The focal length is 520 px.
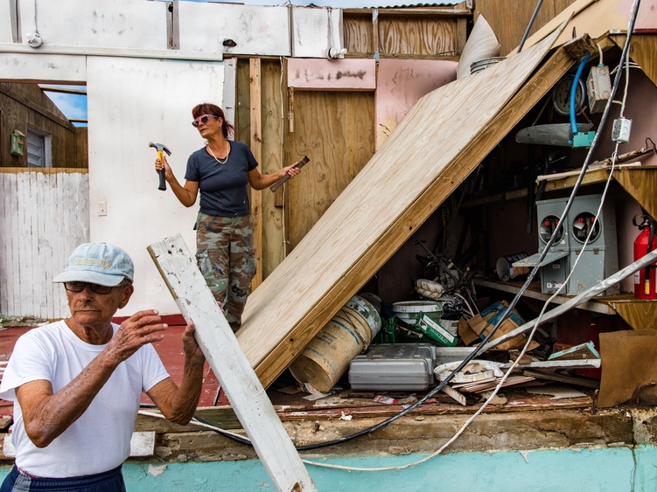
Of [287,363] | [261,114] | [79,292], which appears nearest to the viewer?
[79,292]

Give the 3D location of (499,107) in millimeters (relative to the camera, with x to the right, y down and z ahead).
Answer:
(773, -623, 2308)

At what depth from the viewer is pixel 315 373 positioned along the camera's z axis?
2498 millimetres

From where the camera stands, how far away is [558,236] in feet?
8.84

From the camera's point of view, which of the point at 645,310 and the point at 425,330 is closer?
the point at 645,310

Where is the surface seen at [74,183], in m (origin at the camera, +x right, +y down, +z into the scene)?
(-2.44, -0.60, 5.06)

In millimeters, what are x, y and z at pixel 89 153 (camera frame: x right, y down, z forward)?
(-2196, -853, 4837)

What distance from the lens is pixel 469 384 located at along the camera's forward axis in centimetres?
242

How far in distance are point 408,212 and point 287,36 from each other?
3.36m

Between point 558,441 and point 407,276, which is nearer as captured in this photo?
point 558,441

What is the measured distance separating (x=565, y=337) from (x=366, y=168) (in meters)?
2.35

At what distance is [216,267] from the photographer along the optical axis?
339 centimetres

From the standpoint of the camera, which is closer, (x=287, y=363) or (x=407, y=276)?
(x=287, y=363)

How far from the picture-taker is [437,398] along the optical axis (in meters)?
2.42

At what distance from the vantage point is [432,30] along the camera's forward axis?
206 inches

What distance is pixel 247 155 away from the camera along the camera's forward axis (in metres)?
3.56

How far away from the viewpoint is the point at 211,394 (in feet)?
8.66

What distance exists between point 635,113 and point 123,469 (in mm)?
2950

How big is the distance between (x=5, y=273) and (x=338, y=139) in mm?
3427

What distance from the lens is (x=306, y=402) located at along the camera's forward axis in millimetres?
2436

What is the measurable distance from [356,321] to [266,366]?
0.67 metres

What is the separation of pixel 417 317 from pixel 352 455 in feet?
3.90

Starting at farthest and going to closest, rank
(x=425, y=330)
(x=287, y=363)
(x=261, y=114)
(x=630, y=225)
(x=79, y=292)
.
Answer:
1. (x=261, y=114)
2. (x=425, y=330)
3. (x=630, y=225)
4. (x=287, y=363)
5. (x=79, y=292)
